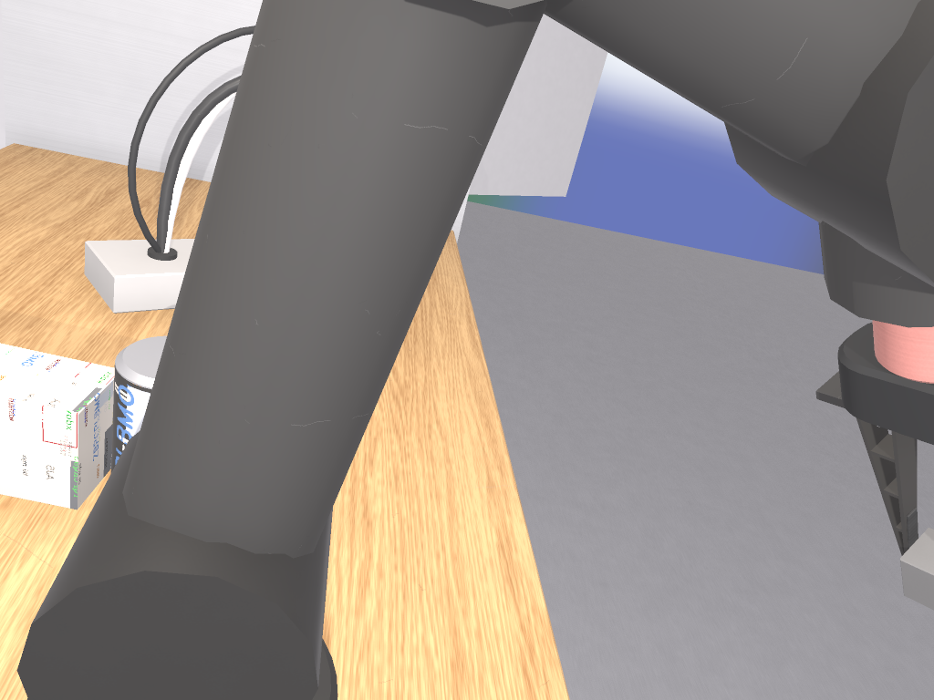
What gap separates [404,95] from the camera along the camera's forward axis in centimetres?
21.4

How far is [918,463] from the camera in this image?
2823 millimetres

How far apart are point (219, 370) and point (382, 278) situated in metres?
0.06

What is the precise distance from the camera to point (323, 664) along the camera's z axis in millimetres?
390

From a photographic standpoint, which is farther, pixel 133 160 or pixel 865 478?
pixel 865 478

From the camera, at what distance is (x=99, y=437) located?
506 millimetres

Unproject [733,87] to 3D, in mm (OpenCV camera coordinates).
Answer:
(84, -83, 236)

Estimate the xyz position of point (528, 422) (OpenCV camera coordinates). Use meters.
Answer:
(0.199, 0.234, 2.414)

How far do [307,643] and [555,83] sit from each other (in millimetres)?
5173

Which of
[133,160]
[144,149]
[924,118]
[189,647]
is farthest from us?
[144,149]

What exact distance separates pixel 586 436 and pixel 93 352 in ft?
6.27

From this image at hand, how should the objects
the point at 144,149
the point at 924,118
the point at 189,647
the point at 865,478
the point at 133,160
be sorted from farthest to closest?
the point at 865,478, the point at 144,149, the point at 133,160, the point at 189,647, the point at 924,118

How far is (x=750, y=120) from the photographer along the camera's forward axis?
9.86 inches

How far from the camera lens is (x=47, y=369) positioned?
0.50 metres

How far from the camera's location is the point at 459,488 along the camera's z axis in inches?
24.25

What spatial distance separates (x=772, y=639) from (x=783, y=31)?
1.83 m

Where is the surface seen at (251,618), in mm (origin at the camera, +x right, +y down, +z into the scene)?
(-79, 98, 273)

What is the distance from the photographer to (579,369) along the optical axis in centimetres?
287.7

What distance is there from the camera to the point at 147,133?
1.17m

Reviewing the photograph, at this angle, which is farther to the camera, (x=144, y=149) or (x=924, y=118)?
(x=144, y=149)

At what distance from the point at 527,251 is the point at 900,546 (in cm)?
380.3

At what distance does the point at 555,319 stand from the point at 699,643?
5.923 feet

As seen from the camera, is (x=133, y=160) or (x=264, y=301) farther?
(x=133, y=160)
